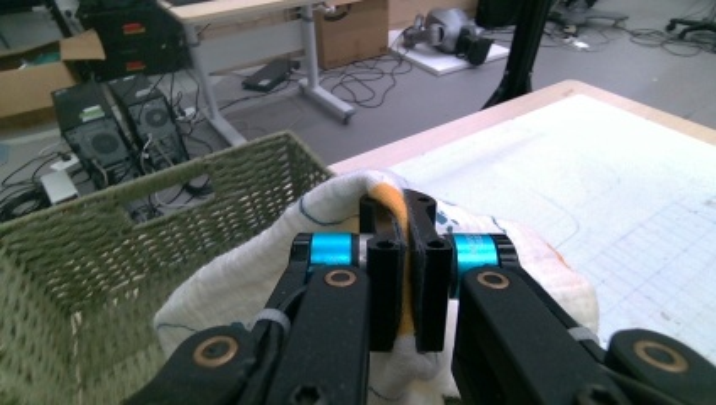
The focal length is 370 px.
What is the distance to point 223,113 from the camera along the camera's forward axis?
2006 millimetres

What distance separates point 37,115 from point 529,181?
91.40 inches

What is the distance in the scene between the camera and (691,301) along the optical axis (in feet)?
1.19

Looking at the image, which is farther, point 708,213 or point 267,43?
point 267,43

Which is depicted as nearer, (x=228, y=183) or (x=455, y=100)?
(x=228, y=183)

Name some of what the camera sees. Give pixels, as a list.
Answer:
- cloth [541, 270]

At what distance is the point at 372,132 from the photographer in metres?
1.85

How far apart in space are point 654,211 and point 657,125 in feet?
0.84

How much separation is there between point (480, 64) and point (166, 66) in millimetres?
2085

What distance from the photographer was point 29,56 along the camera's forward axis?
1891mm

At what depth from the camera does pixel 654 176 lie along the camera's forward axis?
515 mm

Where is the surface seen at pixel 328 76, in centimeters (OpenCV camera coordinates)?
(-19.5, -82.0, 238.4)

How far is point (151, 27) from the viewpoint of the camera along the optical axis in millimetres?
2203

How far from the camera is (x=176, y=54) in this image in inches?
92.72

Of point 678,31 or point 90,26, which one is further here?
point 678,31

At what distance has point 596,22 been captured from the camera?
10.478ft

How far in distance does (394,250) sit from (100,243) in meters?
0.35

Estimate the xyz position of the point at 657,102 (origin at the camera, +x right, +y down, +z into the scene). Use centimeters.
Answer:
(171.9, -57.8, 208.7)
